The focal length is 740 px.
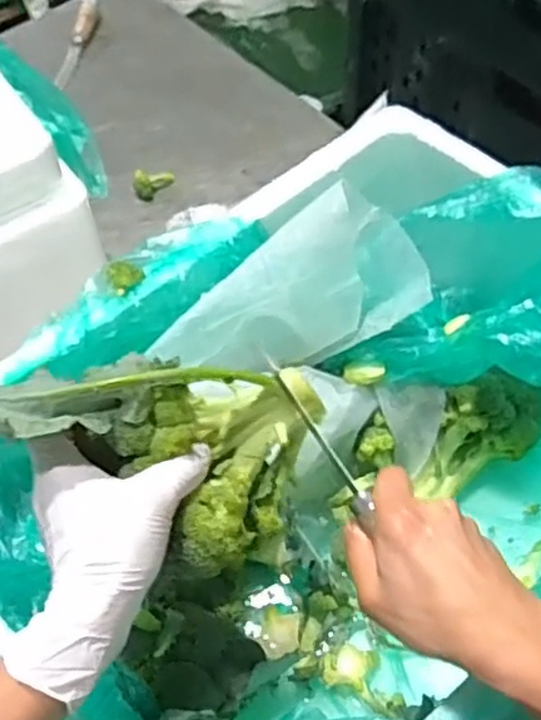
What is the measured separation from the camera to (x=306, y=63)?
2.50 meters

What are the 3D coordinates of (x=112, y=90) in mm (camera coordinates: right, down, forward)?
(-221, -351, 1170)

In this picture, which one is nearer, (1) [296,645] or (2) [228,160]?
(1) [296,645]

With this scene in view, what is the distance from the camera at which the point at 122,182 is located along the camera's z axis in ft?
3.40

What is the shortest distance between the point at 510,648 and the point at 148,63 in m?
1.08

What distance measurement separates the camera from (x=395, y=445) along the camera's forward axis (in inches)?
26.04

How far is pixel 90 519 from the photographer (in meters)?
0.36

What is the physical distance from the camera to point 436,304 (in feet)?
2.26

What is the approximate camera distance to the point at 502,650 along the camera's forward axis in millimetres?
322

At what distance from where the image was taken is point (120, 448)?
389 millimetres

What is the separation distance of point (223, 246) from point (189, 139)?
1.710ft

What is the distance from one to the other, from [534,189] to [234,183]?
47.8cm

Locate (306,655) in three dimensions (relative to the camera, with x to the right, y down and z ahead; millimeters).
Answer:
(30, 246, 581)

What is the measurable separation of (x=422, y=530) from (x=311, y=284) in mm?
289

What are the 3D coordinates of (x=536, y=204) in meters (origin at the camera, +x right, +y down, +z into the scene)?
(0.206, -0.110, 0.627)

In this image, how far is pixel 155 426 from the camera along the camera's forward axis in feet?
1.26

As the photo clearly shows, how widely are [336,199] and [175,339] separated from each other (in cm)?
15.5

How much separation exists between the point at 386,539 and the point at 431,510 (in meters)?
0.03

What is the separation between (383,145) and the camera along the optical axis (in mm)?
697
